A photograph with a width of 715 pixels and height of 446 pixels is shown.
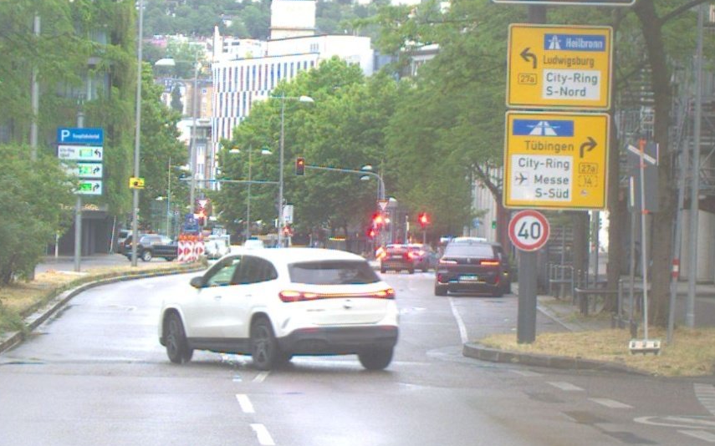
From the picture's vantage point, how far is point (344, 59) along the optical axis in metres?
42.0

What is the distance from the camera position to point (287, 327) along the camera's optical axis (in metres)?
37.5

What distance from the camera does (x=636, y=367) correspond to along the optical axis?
38.0 meters

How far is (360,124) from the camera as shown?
138 ft

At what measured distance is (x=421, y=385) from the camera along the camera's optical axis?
3391cm

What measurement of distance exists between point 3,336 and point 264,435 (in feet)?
59.6

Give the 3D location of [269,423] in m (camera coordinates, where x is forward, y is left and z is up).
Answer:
(26.64, 0.81, -1.85)

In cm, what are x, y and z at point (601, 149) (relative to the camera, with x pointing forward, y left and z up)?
(4200, -354, 105)

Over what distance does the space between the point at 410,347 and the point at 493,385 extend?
322cm

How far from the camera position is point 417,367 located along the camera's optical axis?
37.7 meters

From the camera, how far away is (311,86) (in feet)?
138

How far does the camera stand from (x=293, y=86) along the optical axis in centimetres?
4212

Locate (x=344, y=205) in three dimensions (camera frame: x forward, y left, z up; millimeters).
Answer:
(42195, 202, 252)

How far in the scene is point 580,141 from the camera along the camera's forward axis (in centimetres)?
4200
